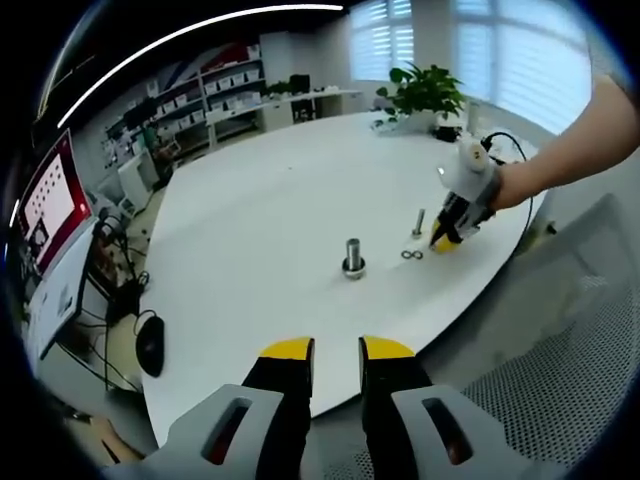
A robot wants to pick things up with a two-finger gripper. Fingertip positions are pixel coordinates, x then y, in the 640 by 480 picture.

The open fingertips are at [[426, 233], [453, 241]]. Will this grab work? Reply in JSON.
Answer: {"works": false, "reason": "misses"}

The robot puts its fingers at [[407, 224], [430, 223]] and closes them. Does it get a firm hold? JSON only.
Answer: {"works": true}

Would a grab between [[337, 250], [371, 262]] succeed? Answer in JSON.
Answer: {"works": true}

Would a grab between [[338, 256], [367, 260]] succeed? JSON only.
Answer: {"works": true}

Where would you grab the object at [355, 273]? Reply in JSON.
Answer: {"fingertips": [[341, 262], [365, 252]]}

